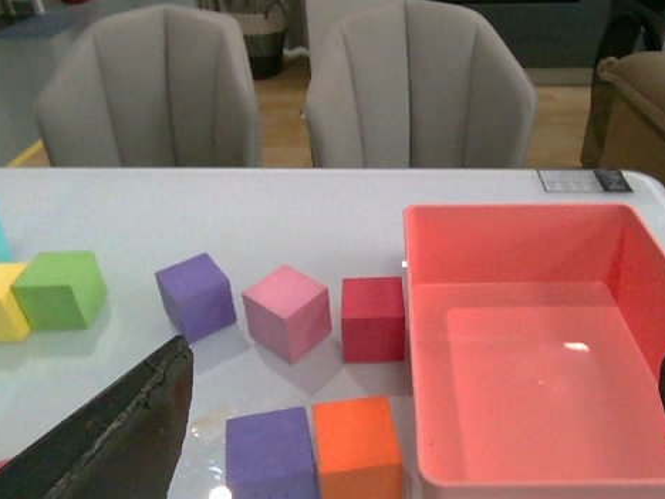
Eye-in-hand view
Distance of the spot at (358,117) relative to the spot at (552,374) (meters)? 0.665 m.
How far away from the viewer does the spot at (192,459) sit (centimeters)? 49.2 cm.
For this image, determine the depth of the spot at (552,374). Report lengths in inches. 21.0 in.
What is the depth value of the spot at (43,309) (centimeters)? 61.5 cm.
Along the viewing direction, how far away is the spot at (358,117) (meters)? 1.062 m.
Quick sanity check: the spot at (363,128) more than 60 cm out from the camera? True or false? True.
